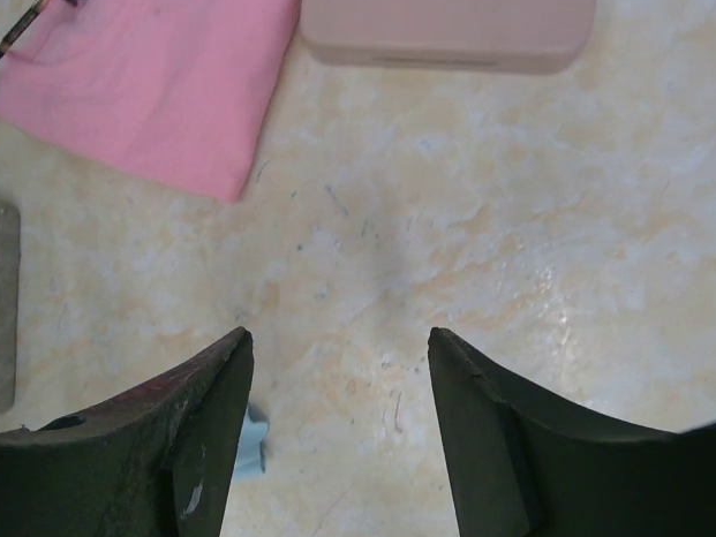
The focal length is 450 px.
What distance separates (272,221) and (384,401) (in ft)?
0.46

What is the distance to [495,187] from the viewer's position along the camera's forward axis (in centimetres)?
27.5

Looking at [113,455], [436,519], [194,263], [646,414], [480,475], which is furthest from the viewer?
[194,263]

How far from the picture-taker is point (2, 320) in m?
0.33

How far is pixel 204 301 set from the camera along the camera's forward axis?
0.31m

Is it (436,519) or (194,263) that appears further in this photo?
(194,263)

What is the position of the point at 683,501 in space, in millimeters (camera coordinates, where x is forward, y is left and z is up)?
(43, -31, -22)

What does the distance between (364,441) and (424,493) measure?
5.0cm

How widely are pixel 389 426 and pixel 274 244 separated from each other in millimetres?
140

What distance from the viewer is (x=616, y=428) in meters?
0.07

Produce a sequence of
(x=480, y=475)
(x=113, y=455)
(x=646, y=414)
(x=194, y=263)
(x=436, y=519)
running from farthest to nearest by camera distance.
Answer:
(x=194, y=263)
(x=436, y=519)
(x=646, y=414)
(x=480, y=475)
(x=113, y=455)

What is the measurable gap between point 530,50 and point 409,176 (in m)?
0.10

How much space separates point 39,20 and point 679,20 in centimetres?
41.2

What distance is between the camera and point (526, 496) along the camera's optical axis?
70mm

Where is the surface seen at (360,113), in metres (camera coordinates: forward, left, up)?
(0.290, -0.001, 0.099)

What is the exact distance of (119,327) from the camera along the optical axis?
0.32 metres

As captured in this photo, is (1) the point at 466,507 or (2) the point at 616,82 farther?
(2) the point at 616,82

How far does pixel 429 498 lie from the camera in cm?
28.4

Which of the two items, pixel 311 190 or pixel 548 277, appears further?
pixel 311 190

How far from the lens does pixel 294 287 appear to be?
29.9 cm

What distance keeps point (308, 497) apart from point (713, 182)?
0.31 meters

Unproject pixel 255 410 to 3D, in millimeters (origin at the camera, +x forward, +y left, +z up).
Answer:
(305, 70, -97)

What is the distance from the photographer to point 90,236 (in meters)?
0.33
